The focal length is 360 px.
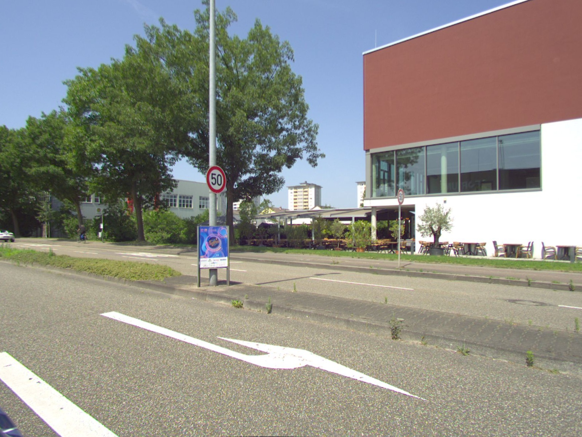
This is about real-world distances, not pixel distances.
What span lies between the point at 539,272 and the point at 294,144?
504 inches

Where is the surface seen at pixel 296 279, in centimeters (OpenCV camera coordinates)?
(15, 177, 1090)

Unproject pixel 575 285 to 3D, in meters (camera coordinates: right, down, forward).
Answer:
(7.83, 1.80, 10.55)

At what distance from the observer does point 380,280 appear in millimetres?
11546

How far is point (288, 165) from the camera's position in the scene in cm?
2288

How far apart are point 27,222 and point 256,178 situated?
51.6 metres

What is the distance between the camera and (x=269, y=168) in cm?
2353

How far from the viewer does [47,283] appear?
8.91 metres

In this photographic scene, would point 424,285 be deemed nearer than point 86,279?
No

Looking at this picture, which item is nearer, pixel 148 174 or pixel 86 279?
pixel 86 279

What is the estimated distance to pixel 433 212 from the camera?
20194mm

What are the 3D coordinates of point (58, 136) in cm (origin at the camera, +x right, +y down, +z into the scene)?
(-2374, -809, 3560)

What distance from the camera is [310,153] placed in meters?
22.9

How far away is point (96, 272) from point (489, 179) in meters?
34.9

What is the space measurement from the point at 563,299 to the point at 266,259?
12075 mm

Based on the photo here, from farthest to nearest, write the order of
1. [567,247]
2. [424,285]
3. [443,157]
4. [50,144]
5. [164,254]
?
1. [50,144]
2. [443,157]
3. [164,254]
4. [567,247]
5. [424,285]

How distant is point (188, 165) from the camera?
2921 cm

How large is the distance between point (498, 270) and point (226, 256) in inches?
417

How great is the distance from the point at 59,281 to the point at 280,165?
42.3ft

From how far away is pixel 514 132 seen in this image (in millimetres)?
21499

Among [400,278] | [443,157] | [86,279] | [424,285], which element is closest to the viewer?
[86,279]

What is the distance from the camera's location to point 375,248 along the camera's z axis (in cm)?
2682
